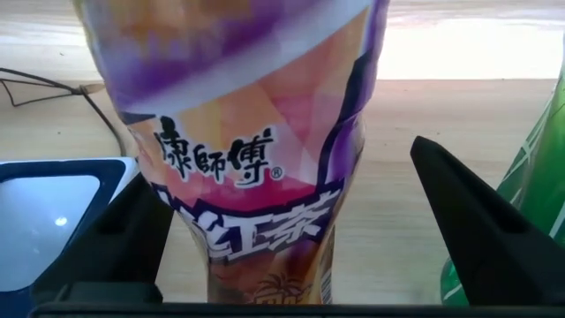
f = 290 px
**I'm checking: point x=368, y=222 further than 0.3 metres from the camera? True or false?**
false

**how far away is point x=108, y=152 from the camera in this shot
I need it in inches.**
12.3 inches

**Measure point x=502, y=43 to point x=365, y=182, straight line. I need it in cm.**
31.2 centimetres

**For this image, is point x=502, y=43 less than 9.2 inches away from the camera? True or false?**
false

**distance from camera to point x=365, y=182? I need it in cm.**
26.1 centimetres

